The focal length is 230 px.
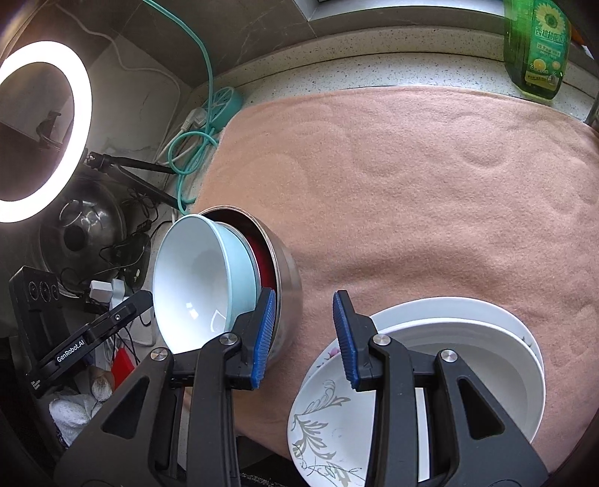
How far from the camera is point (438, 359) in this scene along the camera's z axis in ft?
0.209

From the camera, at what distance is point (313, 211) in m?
0.215

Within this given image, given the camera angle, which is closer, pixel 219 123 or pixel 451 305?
pixel 451 305

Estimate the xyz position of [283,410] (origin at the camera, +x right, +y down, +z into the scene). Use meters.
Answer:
(-0.016, 0.170, 0.179)

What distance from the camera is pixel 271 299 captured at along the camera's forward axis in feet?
0.370

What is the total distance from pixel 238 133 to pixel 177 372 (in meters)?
0.312

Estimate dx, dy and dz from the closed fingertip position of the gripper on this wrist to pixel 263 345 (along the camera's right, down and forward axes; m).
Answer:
(-0.016, 0.006, -0.046)

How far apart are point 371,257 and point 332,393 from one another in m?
0.109

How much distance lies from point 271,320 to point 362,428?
124 mm

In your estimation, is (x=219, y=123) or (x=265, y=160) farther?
(x=219, y=123)

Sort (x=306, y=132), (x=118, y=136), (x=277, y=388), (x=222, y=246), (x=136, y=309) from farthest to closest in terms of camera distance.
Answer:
1. (x=118, y=136)
2. (x=306, y=132)
3. (x=277, y=388)
4. (x=136, y=309)
5. (x=222, y=246)

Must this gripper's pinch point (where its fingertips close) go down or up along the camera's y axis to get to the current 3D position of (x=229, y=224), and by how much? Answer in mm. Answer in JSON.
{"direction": "up", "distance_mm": 46}

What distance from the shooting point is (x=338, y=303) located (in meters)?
0.108

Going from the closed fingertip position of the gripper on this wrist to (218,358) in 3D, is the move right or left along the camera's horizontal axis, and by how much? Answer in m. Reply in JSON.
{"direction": "left", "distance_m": 0.029}

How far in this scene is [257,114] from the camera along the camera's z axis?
0.977 ft

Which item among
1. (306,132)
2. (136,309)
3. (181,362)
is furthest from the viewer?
(306,132)

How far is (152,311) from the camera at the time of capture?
0.367 meters

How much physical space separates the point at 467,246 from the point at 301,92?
32.8cm

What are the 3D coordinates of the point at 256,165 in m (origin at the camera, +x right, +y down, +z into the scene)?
(-0.053, -0.087, 0.268)

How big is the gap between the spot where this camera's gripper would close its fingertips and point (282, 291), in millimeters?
15

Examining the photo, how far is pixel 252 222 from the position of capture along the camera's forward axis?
0.514ft

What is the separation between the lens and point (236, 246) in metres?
0.141

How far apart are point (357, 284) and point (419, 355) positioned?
4.32 inches

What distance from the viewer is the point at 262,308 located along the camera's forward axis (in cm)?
10.1

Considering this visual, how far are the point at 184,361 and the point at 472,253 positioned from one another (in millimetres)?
190

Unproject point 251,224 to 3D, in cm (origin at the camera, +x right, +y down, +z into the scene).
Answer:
(-3.4, -0.9, 15.8)

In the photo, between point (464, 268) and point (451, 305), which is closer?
point (451, 305)
